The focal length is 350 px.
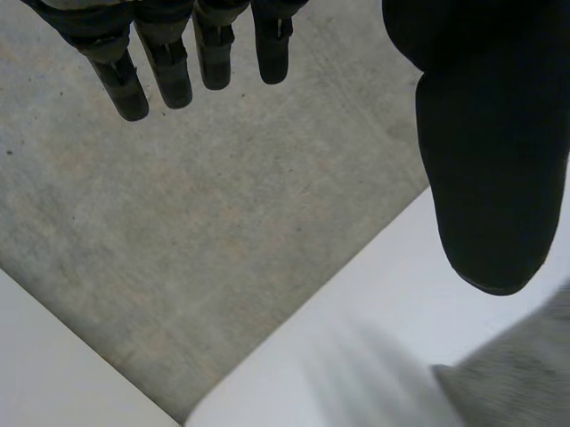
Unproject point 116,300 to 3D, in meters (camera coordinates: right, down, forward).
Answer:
(-0.264, 0.130, 0.540)

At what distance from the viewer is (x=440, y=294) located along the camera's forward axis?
1.216 ft

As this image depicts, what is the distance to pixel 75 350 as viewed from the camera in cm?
49.3

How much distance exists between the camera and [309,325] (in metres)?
0.522

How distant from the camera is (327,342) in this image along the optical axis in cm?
45.0

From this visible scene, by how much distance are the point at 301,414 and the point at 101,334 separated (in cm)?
34.7

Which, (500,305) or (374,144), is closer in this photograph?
(500,305)

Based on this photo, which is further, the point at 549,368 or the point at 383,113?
the point at 383,113

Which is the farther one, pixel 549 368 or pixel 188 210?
pixel 188 210

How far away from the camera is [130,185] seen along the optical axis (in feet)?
1.728

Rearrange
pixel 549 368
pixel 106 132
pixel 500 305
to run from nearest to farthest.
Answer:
pixel 549 368, pixel 500 305, pixel 106 132

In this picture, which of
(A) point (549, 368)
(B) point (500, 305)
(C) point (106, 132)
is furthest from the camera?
(C) point (106, 132)

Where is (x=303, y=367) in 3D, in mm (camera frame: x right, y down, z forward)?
(22, 194, 445)

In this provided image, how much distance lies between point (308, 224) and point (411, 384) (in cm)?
31.6

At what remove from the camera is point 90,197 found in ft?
1.701

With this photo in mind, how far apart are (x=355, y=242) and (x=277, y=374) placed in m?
0.249

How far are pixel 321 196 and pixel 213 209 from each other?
0.178 m

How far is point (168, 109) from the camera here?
525 mm

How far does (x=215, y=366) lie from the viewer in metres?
0.579

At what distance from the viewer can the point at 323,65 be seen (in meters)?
0.559

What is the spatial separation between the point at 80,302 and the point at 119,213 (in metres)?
0.149

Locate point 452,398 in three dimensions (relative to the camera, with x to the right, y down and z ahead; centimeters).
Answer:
(12.9, 14.1, 26.8)

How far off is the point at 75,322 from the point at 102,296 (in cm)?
5.6
